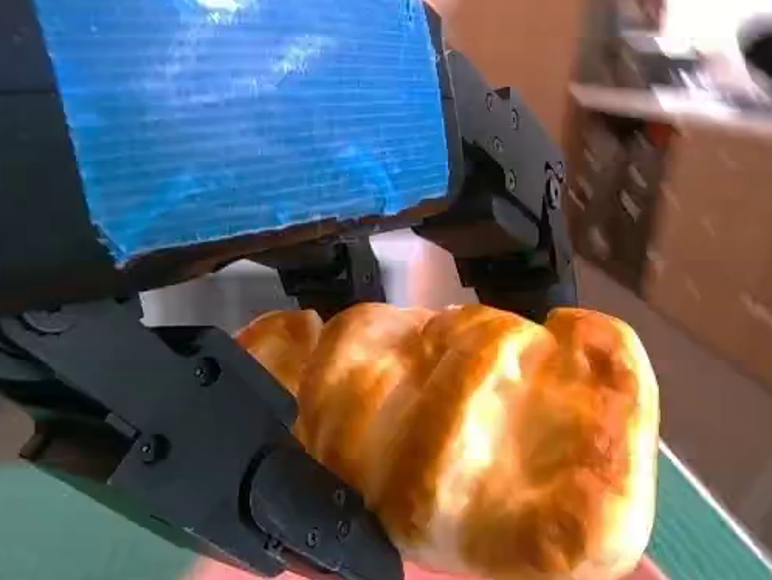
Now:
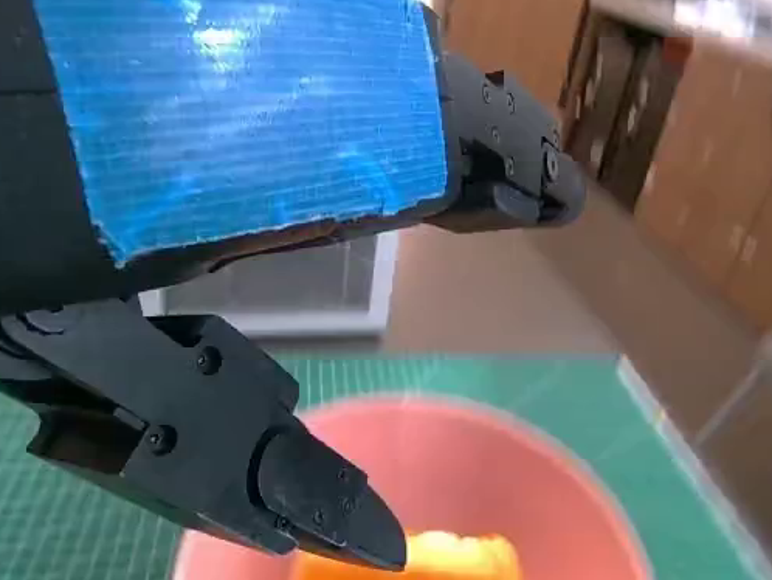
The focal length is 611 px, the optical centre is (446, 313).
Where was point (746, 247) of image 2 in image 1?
[756, 314]
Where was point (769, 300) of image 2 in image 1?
out of view
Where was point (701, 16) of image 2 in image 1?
[683, 101]
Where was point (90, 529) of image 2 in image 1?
out of view
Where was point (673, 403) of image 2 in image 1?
[709, 483]
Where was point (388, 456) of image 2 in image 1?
hidden
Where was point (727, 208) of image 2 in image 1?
[735, 278]
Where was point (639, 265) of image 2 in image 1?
[654, 344]
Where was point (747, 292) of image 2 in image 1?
[769, 360]
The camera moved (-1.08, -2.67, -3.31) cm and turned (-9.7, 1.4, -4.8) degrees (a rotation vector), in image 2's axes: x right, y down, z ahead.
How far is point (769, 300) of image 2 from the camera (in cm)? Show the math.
Same point in image 1: out of view, so can't triangulate
Estimated depth ≈ 201.2 cm
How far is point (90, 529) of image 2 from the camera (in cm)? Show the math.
Same point in image 1: out of view, so can't triangulate
Estimated depth ≈ 34.3 cm
